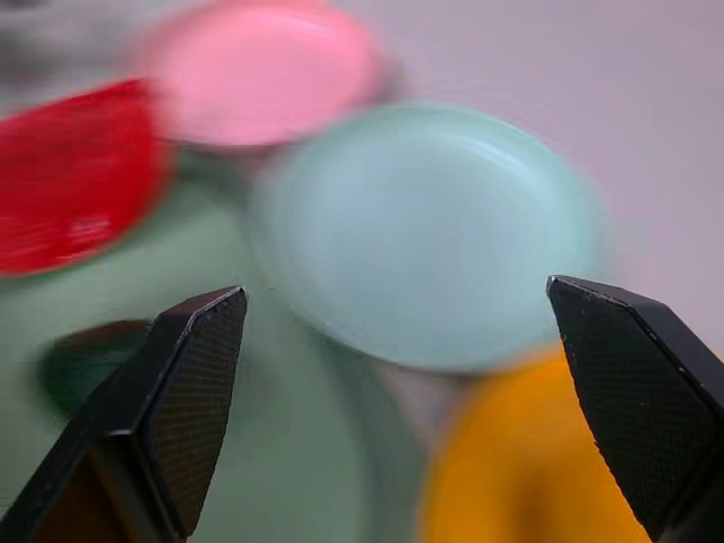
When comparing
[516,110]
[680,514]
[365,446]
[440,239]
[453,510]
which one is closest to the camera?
[680,514]

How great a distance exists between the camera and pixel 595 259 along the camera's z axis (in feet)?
0.844

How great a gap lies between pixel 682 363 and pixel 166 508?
76 mm

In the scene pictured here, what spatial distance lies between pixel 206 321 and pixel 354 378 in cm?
15.8

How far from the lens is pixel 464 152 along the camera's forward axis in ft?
1.034

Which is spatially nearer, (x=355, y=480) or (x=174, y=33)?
(x=355, y=480)

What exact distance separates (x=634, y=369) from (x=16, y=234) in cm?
26.9

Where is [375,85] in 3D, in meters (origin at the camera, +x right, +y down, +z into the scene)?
(0.016, -0.147, 0.356)

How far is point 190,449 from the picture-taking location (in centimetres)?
6.9

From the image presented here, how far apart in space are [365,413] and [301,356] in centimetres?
4.3

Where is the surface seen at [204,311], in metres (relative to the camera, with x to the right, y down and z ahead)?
(-0.026, 0.007, 0.078)

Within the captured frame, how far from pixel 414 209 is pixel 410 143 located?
59mm

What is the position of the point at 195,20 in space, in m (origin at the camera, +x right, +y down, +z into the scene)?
(-0.138, -0.214, 0.383)

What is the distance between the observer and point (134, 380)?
0.205 ft

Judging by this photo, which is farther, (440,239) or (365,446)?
(440,239)

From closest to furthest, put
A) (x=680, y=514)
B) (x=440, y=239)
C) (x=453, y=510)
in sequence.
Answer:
(x=680, y=514)
(x=453, y=510)
(x=440, y=239)

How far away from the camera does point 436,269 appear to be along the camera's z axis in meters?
0.261

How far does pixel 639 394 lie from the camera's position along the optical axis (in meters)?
0.071

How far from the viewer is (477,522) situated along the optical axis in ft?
0.576

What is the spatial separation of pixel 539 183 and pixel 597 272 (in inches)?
2.98

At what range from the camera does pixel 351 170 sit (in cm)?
29.7

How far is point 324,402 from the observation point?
21.9 centimetres

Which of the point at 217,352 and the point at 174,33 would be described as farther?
the point at 174,33
